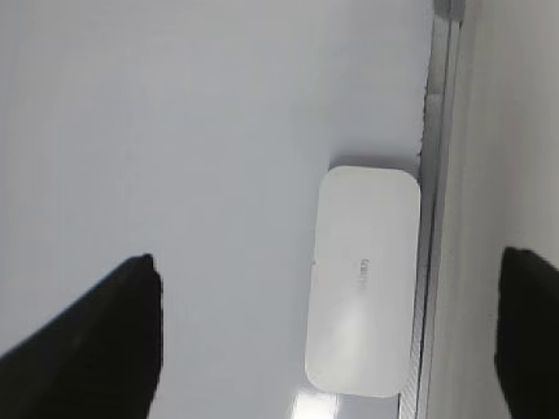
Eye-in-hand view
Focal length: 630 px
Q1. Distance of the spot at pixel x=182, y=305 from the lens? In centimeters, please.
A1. 42 cm

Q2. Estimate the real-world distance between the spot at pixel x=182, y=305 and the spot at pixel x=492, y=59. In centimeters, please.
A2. 25 cm

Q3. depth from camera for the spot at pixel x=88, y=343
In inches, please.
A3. 4 in

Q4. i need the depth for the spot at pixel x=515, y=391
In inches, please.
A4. 4 in

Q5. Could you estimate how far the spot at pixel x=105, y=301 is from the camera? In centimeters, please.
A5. 10 cm

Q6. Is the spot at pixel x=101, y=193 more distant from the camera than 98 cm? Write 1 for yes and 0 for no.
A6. 0

